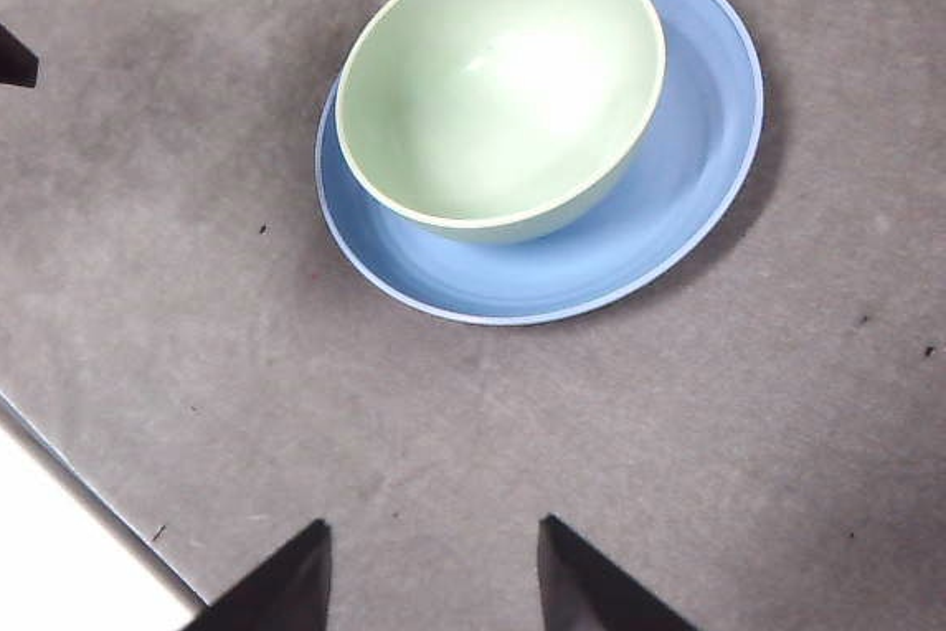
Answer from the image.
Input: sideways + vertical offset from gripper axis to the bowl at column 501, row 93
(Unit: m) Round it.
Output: right by 0.03m and up by 0.06m
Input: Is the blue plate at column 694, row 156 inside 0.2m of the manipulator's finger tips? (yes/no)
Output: no
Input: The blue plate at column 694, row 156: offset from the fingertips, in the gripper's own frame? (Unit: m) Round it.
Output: right by 0.11m, up by 0.04m and forward by 0.23m
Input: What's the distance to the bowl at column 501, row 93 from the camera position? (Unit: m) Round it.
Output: 0.36m
